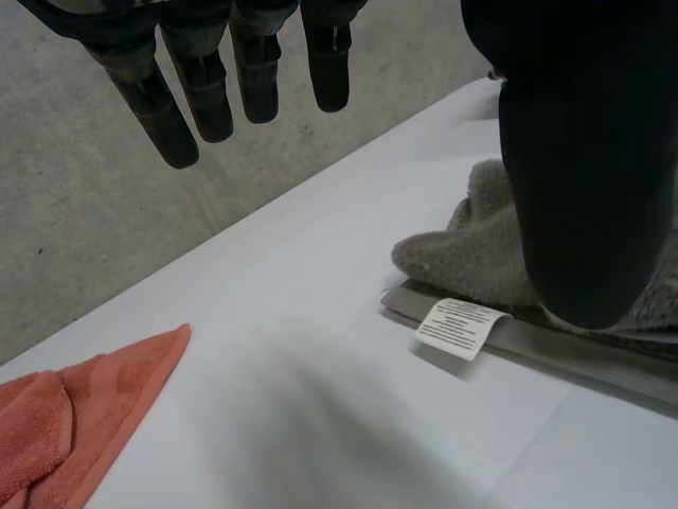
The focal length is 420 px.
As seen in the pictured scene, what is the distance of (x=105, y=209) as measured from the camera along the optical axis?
55.2 cm

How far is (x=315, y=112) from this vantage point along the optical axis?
700 millimetres

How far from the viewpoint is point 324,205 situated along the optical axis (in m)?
0.567

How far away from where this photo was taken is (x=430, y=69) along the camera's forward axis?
0.826m

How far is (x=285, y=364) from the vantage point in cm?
30.4

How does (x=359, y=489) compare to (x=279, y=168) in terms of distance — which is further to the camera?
(x=279, y=168)

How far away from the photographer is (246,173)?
654 mm

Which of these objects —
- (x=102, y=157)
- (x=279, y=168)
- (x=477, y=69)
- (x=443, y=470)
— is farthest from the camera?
(x=477, y=69)

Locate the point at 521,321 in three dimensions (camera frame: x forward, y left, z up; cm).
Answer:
(24.4, -10.7, -3.8)

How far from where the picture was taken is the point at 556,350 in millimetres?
224

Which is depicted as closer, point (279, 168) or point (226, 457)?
point (226, 457)

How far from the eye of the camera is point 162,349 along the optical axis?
36.9cm

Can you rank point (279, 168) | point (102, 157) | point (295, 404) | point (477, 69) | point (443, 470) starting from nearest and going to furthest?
point (443, 470) < point (295, 404) < point (102, 157) < point (279, 168) < point (477, 69)

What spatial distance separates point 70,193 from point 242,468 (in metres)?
0.452

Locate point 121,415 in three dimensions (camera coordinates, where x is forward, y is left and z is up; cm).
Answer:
(31.7, 16.8, -12.1)

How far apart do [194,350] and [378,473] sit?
219mm

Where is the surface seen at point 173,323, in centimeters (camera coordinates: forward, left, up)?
(42.7, 17.2, -6.8)

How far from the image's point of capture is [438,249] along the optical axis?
286 mm

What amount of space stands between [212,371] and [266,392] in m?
0.066

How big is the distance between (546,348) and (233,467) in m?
0.190

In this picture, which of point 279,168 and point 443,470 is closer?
point 443,470

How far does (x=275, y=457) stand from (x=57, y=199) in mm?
464

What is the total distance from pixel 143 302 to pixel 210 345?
7.94 inches
